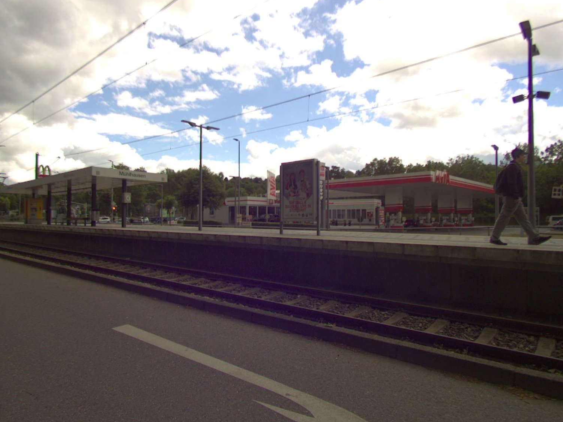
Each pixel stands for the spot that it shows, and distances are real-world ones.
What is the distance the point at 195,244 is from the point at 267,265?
2459 millimetres

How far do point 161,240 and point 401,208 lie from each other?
117ft

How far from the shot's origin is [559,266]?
5.83 metres

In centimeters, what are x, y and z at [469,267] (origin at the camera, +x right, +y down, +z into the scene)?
(343, 101, 710)

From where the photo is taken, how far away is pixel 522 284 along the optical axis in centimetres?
663

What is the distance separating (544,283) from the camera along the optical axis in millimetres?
6420

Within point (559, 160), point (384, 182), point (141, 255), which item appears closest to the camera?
point (141, 255)

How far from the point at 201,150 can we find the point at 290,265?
7.26 meters

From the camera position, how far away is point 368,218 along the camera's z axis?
73218 millimetres

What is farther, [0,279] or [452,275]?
[0,279]

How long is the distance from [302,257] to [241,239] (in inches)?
65.8

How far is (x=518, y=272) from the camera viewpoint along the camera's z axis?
21.7 ft

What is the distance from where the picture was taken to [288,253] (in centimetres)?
973

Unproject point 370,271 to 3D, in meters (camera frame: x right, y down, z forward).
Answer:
(1.93, 1.28, 8.33)

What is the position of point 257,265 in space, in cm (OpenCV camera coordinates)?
(-69, 149, 1040)

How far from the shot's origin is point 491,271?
688 cm

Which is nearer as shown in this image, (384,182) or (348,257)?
(348,257)

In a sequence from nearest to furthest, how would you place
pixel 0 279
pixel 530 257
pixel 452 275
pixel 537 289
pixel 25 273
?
pixel 530 257 → pixel 537 289 → pixel 452 275 → pixel 0 279 → pixel 25 273

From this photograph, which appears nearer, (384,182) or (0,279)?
(0,279)

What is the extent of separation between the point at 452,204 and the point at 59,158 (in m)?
50.7

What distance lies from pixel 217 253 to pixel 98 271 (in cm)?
346

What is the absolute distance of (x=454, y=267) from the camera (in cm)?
726

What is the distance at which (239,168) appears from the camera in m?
41.0
